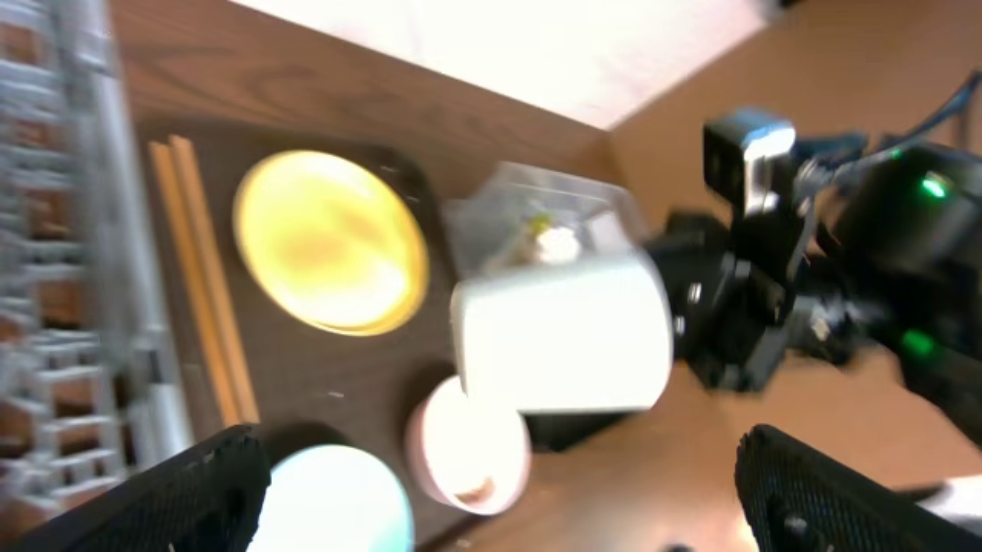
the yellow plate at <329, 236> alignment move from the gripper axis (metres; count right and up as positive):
[-0.16, -0.10]
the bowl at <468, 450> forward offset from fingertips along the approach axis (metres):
0.29
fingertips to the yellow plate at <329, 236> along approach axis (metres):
0.37
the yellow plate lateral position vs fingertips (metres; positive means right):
-0.16
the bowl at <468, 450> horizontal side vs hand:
left
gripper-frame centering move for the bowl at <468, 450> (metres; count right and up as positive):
[-0.03, -0.30]
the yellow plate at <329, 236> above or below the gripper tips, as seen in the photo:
above
